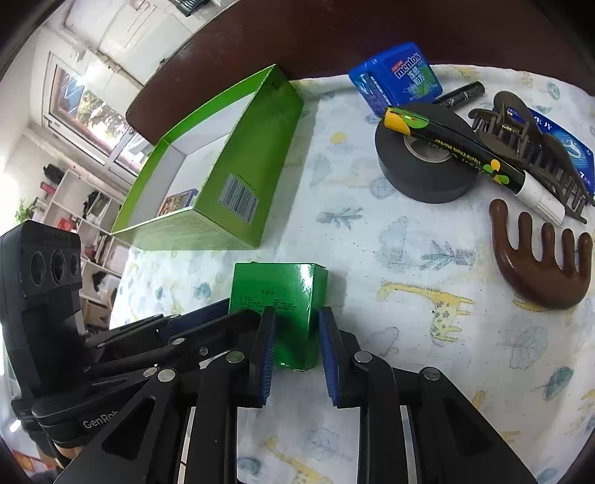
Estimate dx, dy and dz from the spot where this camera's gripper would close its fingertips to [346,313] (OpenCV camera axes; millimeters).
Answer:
(28, -2, 1)

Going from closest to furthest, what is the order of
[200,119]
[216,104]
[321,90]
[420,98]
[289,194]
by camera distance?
1. [420,98]
2. [289,194]
3. [321,90]
4. [216,104]
5. [200,119]

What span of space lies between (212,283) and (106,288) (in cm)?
223.7

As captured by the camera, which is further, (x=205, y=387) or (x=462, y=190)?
(x=462, y=190)

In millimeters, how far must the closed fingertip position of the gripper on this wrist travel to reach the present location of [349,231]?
67

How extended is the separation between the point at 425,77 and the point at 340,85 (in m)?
0.11

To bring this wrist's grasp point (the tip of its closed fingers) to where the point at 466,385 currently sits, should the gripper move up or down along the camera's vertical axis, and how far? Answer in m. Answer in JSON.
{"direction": "down", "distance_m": 0.031}

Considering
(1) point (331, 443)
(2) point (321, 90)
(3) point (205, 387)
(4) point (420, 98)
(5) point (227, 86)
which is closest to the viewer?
(3) point (205, 387)

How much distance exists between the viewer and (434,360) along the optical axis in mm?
95

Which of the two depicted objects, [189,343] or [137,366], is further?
[189,343]

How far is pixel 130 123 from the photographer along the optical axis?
32.9 cm

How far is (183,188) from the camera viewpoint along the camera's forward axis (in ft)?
1.06

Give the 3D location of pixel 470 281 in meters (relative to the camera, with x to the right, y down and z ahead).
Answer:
(0.097, 0.015, 0.099)

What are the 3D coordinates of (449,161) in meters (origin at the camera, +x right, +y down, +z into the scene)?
(0.094, -0.056, 0.108)

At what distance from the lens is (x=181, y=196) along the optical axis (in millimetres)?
272

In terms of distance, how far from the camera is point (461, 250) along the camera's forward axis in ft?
0.35

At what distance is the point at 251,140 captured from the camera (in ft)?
0.57

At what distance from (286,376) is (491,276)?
13.7cm

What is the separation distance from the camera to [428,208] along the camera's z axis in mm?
128

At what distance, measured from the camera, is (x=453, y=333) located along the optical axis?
9.5 cm

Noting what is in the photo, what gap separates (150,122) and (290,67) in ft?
1.00

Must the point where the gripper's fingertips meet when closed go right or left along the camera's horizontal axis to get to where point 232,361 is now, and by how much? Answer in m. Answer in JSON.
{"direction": "left", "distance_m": 0.024}

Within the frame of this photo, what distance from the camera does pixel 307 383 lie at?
0.12 m

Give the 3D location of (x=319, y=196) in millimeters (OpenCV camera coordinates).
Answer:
(19, -46, 176)

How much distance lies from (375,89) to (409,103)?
3.5 cm

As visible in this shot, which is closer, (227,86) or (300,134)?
(300,134)

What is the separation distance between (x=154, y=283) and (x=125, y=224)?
5.23 inches
